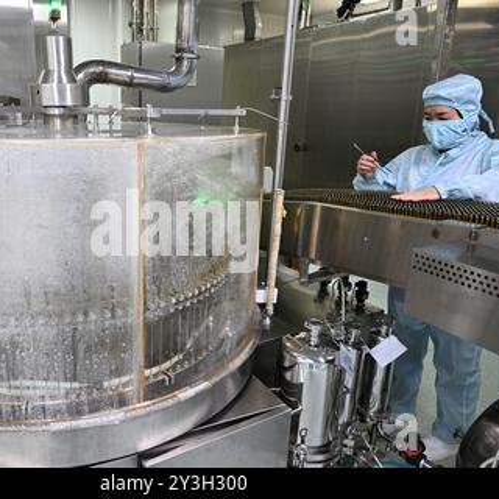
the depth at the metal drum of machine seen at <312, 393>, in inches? Around 82.2in.
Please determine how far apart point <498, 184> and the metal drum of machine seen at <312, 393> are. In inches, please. Straight line: 39.6in.
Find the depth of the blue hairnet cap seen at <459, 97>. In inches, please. Looks like 87.0in.
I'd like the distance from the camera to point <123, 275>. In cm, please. It's about 159.9cm away.
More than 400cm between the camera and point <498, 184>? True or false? False
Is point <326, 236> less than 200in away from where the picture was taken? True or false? True
